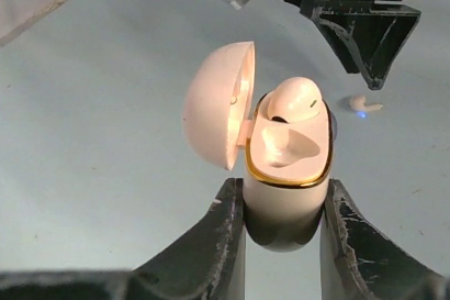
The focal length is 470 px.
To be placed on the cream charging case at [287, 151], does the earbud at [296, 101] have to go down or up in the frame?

down

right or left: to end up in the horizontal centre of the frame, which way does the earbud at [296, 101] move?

left

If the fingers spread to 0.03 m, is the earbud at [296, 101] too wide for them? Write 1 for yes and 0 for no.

0

